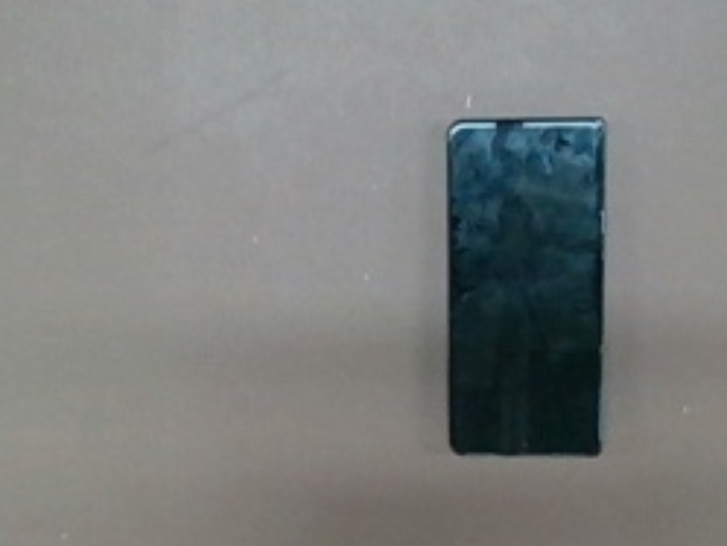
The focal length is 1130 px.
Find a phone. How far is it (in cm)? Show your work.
Location: (527, 287)
Edge pixels: (527, 121), (527, 454)
Size in pixels = 454 - 121 = 333 px
True size ≈ 15.4 cm
Depth = focal length · true size / size in pixels = 1130 · 15.4 / 333 = 52.3 cm
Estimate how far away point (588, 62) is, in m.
0.515
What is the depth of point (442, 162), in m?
0.524
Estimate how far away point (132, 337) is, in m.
0.543
